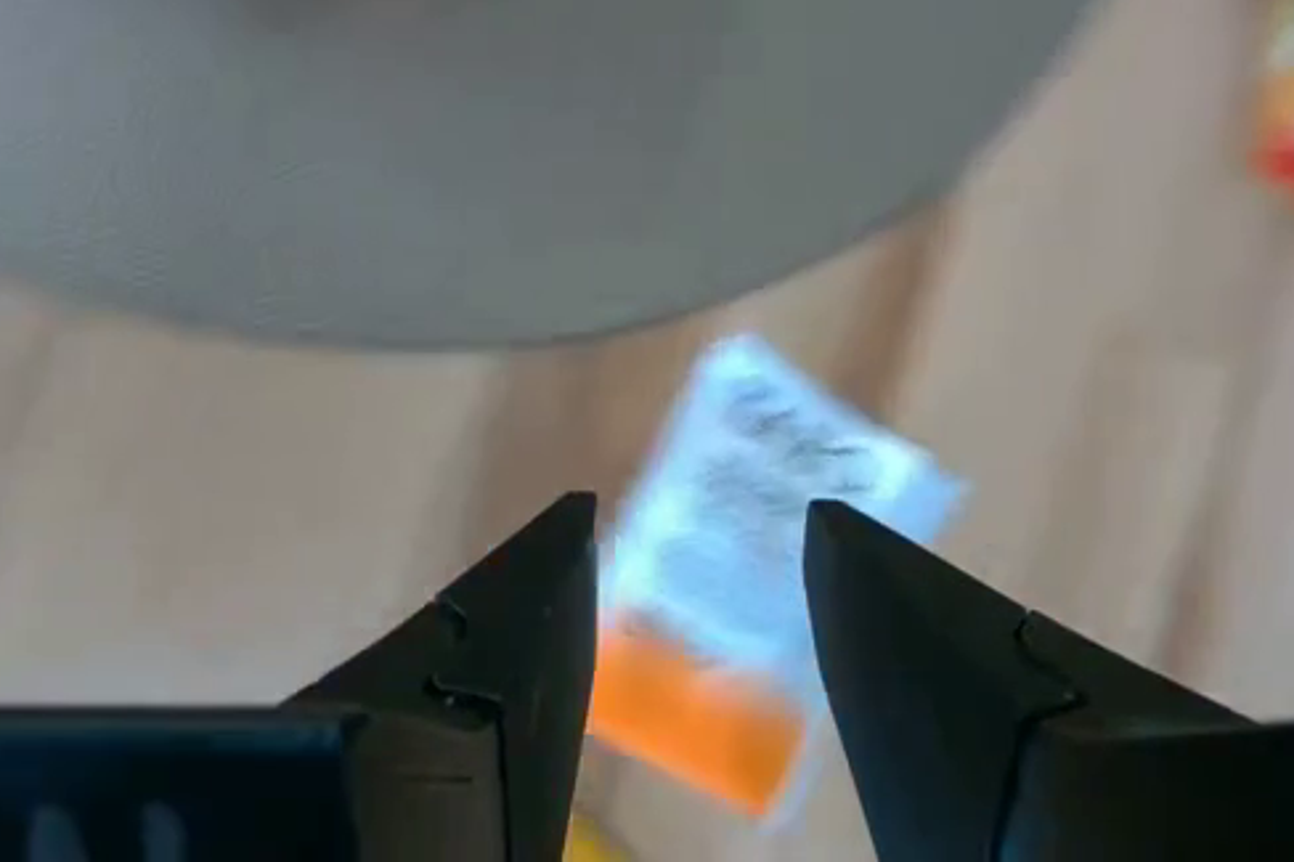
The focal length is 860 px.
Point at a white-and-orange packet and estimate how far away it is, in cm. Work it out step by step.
Pixel: (746, 531)
Edges: (652, 766), (842, 405)
Apparent span = sqrt((842 - 652)^2 + (766 - 405)^2) = 408 px
Actual span ≈ 8.1 cm
Depth = focal length * actual span / apparent span = 860 * 8.1 / 408 = 17.1 cm
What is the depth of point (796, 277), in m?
0.176
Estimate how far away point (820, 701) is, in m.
0.176
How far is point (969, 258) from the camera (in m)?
0.188
